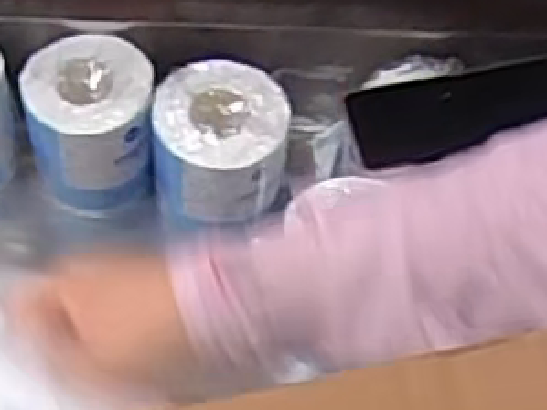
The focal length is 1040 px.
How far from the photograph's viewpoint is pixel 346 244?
46.2 cm

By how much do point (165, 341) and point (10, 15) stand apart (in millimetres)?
417

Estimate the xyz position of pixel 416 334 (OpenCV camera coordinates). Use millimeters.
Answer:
(58, 54, 463)

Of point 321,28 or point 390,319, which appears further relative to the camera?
point 321,28

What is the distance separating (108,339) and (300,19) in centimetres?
39.7

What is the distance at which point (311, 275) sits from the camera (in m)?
0.463

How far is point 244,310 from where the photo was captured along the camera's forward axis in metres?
0.466

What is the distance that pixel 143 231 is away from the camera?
868 mm

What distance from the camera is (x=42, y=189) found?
849 mm

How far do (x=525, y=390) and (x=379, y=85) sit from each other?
0.513m

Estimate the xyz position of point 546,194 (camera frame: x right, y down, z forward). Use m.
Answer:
(0.108, -0.005, 0.447)

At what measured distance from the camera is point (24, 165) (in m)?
0.852

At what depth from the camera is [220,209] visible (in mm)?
791

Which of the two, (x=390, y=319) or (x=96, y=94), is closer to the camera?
(x=390, y=319)

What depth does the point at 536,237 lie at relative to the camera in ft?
1.464

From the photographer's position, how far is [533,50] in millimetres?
830

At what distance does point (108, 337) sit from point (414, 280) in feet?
0.457

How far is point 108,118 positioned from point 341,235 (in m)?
0.350

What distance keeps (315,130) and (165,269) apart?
0.462 m

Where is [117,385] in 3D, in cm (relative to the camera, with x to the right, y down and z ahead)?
(-7.1, 8.3, 48.0)
